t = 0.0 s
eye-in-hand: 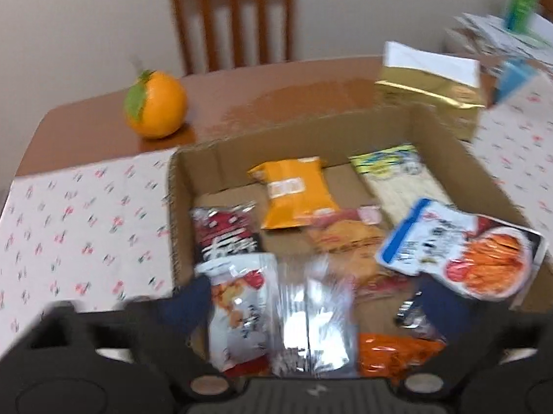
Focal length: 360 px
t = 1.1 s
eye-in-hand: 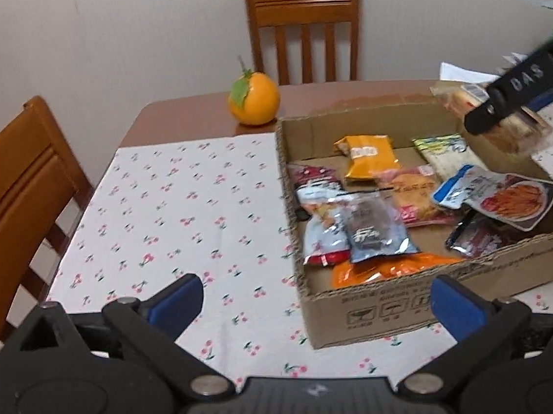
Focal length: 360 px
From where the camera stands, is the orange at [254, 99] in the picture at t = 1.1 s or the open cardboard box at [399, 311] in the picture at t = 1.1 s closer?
the open cardboard box
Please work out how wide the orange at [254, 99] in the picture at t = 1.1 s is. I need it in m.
0.08 m
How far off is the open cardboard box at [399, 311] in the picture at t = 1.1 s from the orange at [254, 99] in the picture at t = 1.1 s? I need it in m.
0.36 m
